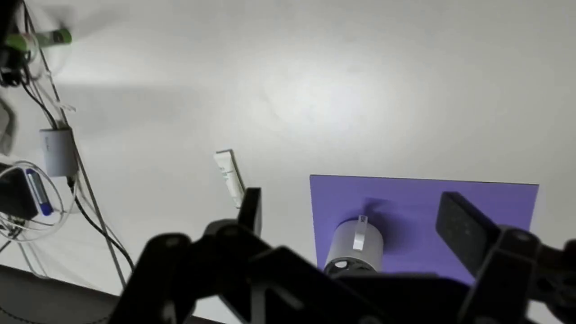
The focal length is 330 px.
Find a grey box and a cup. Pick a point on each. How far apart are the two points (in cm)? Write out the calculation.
Grey box: pixel (59, 152), depth ≈ 63.2 cm
Cup: pixel (353, 243), depth ≈ 49.9 cm
Offset across the image ≈ 55.5 cm
Depth offset = 63.2 − 49.9 = 13.3 cm
Distance = √(offset across the image² + depth offset²) = √(55.5² + 13.3²) = 57.1 cm
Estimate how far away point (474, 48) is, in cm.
40.0
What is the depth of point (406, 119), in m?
0.46
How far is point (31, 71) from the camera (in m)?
0.60
